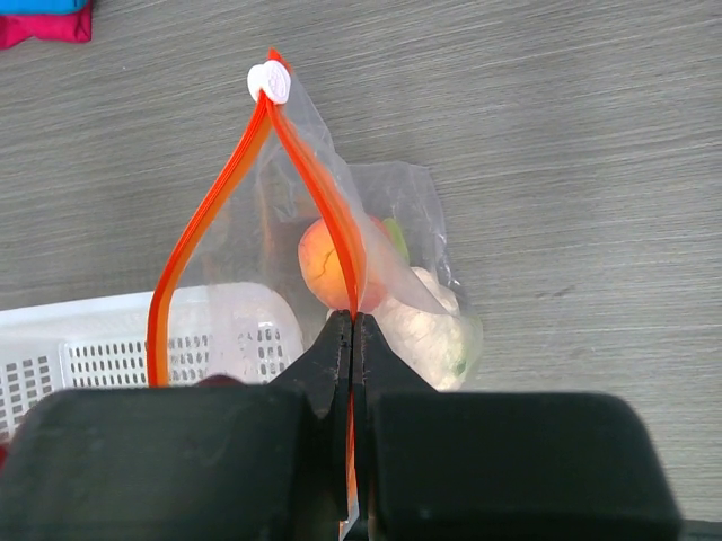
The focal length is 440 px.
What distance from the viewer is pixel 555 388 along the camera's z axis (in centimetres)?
36.0

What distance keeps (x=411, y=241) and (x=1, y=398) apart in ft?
1.408

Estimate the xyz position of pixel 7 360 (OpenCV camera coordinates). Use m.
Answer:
(-0.347, 0.088, 0.427)

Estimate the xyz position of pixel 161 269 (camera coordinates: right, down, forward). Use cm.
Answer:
(-19.9, 0.0, 43.6)

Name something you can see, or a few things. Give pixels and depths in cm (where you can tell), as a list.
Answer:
- white slider [269,81]: 16.7 cm
- peach [327,254]
- orange-red zipper [190,236]

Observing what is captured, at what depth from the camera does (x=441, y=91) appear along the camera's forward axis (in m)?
0.369

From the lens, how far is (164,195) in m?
0.431

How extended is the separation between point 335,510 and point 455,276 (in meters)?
0.307

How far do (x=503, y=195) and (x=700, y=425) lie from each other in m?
0.234

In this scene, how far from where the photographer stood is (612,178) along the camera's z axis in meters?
0.343

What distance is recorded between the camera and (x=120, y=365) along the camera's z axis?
445 mm

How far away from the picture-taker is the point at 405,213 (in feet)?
1.235

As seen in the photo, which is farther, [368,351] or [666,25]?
[666,25]

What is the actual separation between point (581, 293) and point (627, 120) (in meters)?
0.139

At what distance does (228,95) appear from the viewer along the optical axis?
412mm

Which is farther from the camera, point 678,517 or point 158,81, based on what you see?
point 158,81

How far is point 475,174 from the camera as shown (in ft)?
1.200

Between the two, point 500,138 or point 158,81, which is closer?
point 500,138
